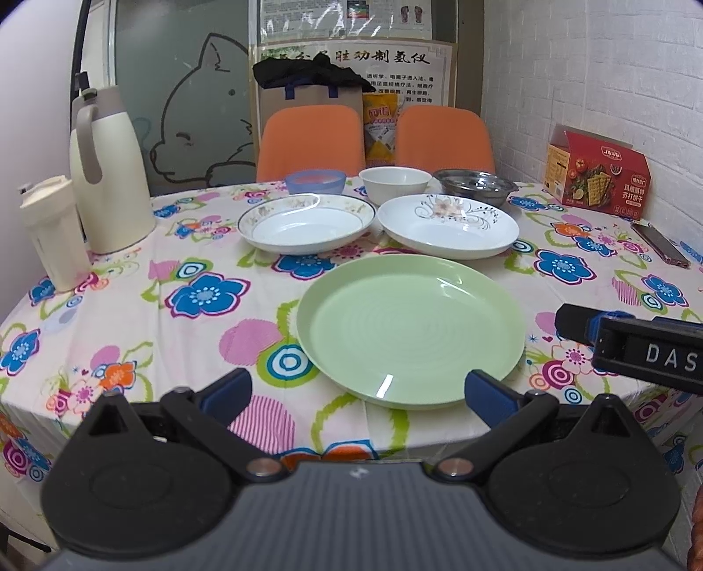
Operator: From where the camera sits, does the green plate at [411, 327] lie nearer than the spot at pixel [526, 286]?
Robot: Yes
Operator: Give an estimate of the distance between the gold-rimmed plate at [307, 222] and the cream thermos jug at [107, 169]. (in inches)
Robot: About 12.2 in
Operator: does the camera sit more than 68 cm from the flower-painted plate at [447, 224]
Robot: No
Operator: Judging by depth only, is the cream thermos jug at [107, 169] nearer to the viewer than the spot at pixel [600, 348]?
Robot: No
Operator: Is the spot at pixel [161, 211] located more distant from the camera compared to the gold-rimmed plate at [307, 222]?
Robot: Yes
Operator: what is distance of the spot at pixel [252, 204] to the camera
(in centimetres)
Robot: About 52.2 cm
